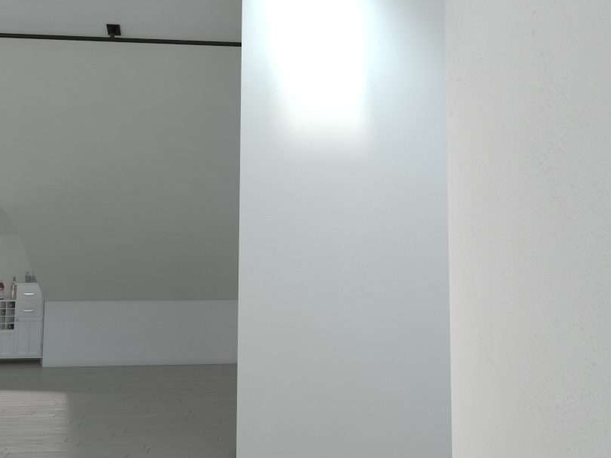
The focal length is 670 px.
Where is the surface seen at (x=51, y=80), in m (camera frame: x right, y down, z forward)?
(-2.50, -1.46, 6.58)

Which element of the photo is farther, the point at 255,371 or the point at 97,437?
the point at 97,437

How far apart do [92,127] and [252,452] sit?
13.1 ft

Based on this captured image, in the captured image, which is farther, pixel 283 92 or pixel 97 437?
pixel 97 437

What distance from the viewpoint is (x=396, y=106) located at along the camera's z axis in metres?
4.92

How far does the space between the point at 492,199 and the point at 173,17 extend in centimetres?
509

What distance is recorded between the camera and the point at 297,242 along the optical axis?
4811mm

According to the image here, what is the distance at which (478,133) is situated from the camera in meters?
1.76

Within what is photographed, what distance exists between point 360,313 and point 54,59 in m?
3.91

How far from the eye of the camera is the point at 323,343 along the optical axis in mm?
4797

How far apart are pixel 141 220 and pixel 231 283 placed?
1765 millimetres

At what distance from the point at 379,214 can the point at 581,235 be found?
3655 millimetres

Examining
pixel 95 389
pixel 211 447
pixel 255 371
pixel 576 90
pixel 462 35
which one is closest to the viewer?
pixel 576 90

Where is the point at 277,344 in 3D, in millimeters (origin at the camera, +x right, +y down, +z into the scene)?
(-198, 816, 4767)

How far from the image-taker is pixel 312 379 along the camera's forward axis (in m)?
4.78

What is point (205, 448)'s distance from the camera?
546cm

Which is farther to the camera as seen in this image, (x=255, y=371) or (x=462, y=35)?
(x=255, y=371)

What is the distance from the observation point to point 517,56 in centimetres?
150

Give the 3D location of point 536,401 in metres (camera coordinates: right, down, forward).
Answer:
(0.49, 0.37, 1.42)

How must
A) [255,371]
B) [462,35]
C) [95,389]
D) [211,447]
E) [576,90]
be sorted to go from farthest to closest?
[95,389], [211,447], [255,371], [462,35], [576,90]

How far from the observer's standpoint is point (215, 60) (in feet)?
21.3

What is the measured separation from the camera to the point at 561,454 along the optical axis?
1.31 meters

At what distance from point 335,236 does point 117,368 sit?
568 cm
